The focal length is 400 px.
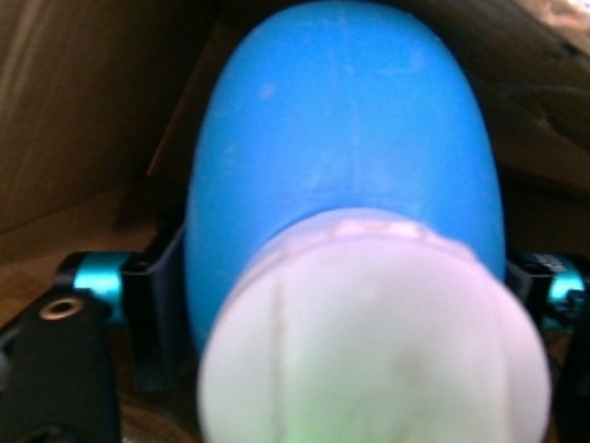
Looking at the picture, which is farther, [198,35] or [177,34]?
[198,35]

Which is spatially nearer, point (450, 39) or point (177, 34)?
point (450, 39)

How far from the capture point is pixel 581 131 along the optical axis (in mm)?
84

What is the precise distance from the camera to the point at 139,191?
0.189 metres

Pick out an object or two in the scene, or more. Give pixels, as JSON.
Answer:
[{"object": "blue bottle", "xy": [343, 157]}]

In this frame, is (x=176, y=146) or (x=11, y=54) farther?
(x=176, y=146)

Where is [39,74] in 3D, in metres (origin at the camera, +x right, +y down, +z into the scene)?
(-0.054, -0.031, 0.083)

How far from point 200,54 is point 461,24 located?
0.547 feet

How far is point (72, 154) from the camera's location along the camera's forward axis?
11.8 cm

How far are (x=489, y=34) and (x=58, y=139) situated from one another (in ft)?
0.342

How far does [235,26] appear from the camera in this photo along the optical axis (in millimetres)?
208

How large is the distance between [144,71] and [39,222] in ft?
0.216

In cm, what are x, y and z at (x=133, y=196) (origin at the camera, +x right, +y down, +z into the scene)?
(-7.3, -1.1, 17.9)

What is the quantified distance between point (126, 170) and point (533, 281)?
16.5cm

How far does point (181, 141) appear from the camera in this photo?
8.73 inches

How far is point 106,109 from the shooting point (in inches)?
4.98

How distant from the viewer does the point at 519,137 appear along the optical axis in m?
0.111

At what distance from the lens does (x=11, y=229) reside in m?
0.103
